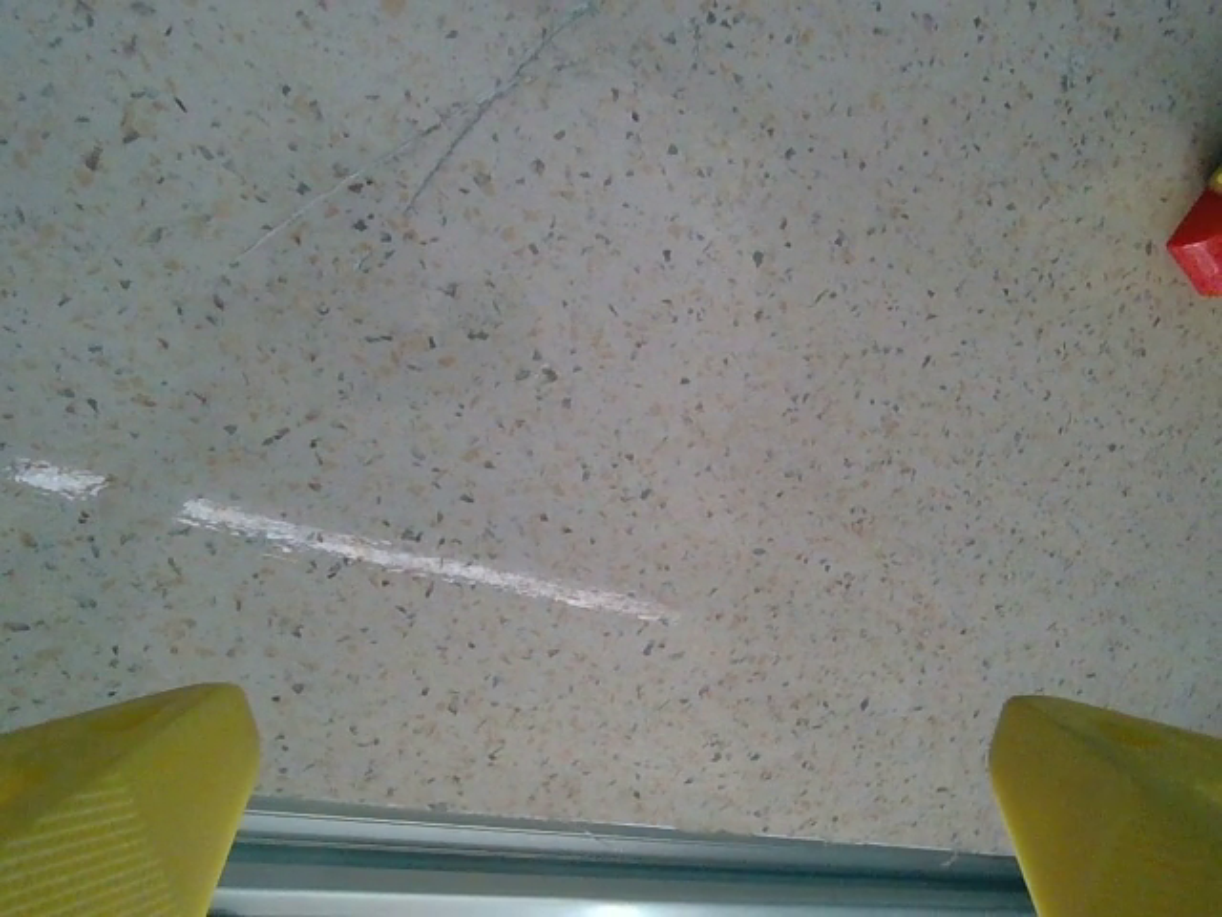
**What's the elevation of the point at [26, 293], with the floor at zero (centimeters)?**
About 0.0 cm.

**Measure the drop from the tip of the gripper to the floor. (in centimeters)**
About 11.8 cm.

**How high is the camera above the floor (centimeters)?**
About 19.0 cm.

